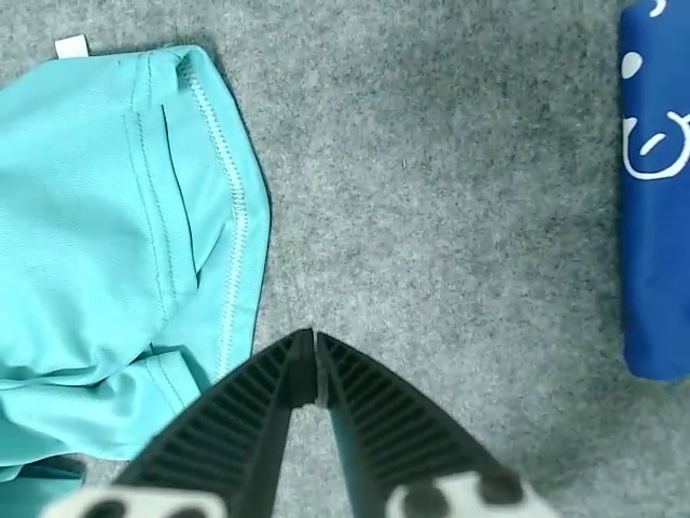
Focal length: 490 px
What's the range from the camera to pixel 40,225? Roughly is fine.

That's 19 centimetres.

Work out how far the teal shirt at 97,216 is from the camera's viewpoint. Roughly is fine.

Roughly 20 centimetres from the viewpoint.

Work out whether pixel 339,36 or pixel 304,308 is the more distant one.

Pixel 304,308 is further.

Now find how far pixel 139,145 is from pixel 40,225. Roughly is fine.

My estimate is 5 centimetres.

